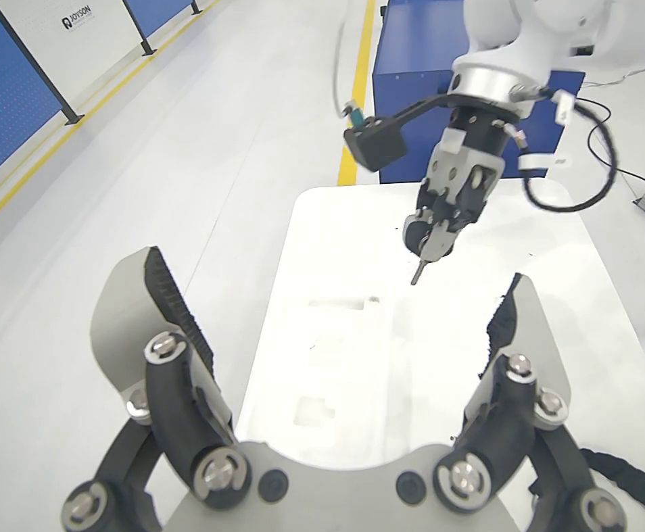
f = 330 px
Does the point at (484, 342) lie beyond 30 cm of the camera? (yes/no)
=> yes
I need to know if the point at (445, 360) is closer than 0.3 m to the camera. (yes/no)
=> no
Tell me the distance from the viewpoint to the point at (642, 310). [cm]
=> 101.8
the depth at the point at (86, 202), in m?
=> 2.031
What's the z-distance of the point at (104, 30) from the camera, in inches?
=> 120.7
